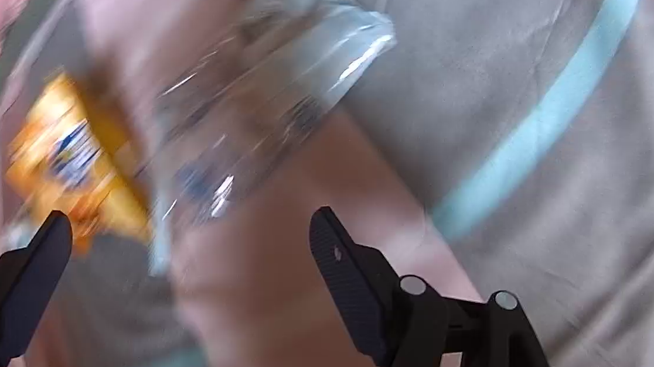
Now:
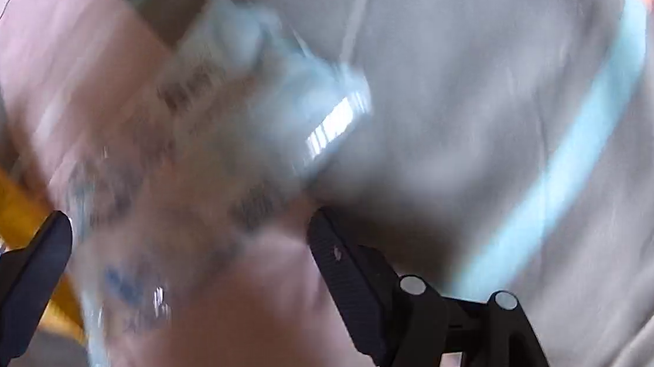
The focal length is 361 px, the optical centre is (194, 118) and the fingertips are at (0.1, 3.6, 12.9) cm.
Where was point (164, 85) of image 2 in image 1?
[239, 28]
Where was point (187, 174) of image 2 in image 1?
[252, 92]
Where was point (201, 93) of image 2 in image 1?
[266, 33]
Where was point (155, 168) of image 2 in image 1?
[227, 89]
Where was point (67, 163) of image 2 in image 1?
[155, 90]
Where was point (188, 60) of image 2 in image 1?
[260, 9]
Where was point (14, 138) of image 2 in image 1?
[106, 73]
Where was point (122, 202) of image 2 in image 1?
[199, 115]
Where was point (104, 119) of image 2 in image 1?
[187, 57]
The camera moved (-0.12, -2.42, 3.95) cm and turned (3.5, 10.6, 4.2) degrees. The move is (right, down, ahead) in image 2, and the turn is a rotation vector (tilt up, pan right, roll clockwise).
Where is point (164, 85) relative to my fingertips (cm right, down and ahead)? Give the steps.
Same point in image 1: (239, 28)
Lens distortion: too large to triangulate
Estimated depth ~ 16.6 cm
Right of the camera = (x - centre x) * depth / focal length = (164 - 194) * 16.6 / 361 = -1.4 cm
Down from the camera = (y - centre y) * depth / focal length = (85 - 118) * 16.6 / 361 = -1.5 cm
From the fingertips = (right, down, depth) - fingertips = (-1.4, -1.5, 16.6) - (0.1, 3.6, 12.9) = (-1.5, -5.1, 3.7) cm
Between the fingers? no
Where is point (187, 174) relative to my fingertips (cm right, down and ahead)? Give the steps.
Same point in image 1: (252, 92)
Lens distortion: small
Without the rotation = (252, 92) rotated by (-3.5, -10.6, -4.2) degrees = (183, 113)
Disparity in y = 113 - 174 = -61 px
Pixels from centre = 113 - 118 = -5 px
Depth = (focal length * move down - pixels from centre * move ahead) / disparity = (361 * (-2.42) - (-5) * 3.95) / (-61) = (-873.62 - (-19.75)) / (-61) = -853.87 / (-61) = 14.0 cm
Right of the camera = (x - centre x) * depth / focal length = (187 - 194) * 14.0 / 361 = -0.3 cm
Down from the camera = (y - centre y) * depth / focal length = (174 - 118) * 14.0 / 361 = 2.2 cm
From the fingertips = (right, down, depth) - fingertips = (-0.3, 2.2, 14.0) - (0.1, 3.6, 12.9) = (-0.4, -1.4, 1.1) cm
Between the fingers? maybe
